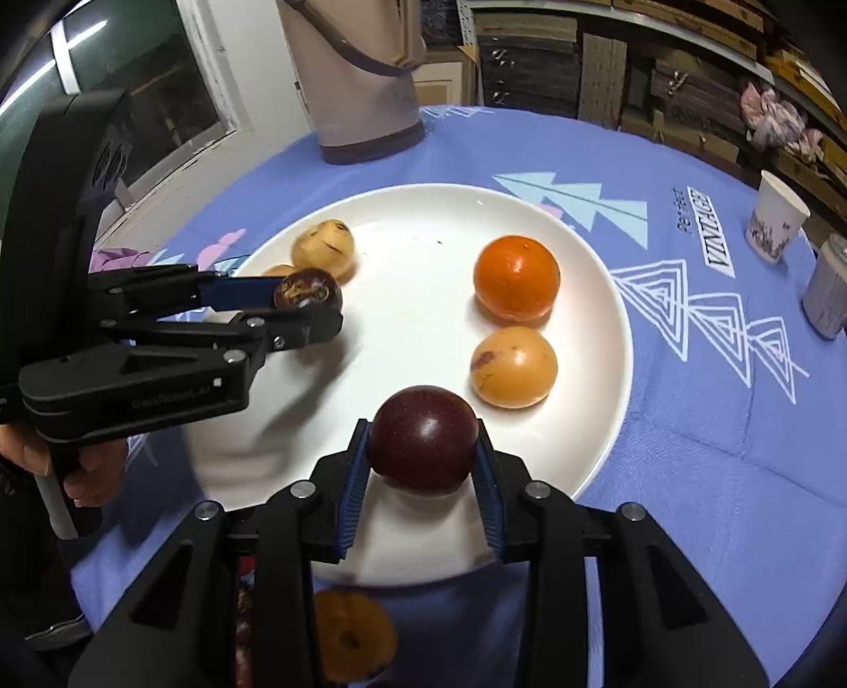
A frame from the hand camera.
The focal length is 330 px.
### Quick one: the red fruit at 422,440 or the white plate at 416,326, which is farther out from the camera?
The white plate

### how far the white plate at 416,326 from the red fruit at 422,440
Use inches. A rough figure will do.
Approx. 4 in

